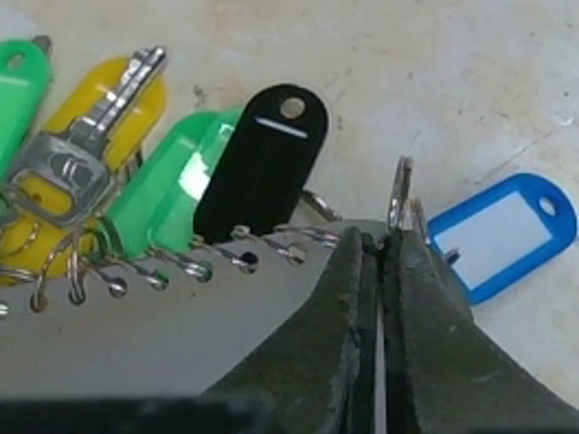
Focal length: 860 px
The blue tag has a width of 2.1 centimeters.
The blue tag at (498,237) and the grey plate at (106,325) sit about 8.8 centimeters from each other.
